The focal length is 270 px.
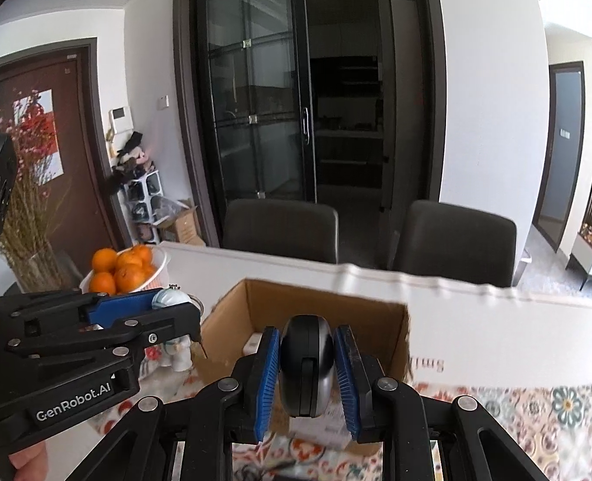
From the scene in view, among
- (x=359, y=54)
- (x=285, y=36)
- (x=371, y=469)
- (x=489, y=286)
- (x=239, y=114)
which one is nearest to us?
(x=371, y=469)

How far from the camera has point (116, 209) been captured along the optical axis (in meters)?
1.760

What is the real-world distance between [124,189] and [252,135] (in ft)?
3.585

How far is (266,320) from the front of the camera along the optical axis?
15.80 inches

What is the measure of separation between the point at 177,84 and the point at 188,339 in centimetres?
186.0

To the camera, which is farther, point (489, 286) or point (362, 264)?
point (362, 264)

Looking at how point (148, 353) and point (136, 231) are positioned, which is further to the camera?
point (136, 231)

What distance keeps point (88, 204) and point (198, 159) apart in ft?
3.254

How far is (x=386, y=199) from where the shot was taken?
163.1cm

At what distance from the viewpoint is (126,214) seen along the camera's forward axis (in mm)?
1846

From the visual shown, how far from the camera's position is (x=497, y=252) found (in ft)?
2.085

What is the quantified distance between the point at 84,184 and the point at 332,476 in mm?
2281

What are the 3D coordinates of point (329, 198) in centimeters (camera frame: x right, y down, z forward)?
(39.2, -50.8, 317.7)

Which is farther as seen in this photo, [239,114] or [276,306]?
[239,114]

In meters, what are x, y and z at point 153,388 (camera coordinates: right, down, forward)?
(-0.254, 0.251, 0.369)

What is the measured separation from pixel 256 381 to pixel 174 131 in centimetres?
194.5

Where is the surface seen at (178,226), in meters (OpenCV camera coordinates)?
(-0.836, -0.111, 1.778)

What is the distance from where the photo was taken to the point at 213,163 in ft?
5.785

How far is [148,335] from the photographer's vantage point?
0.346 feet

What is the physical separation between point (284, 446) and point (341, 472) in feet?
0.281

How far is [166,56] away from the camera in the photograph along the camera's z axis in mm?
1365

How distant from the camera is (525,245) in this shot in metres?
2.042

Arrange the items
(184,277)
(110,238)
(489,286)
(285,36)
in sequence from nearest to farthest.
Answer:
(489,286) → (184,277) → (285,36) → (110,238)
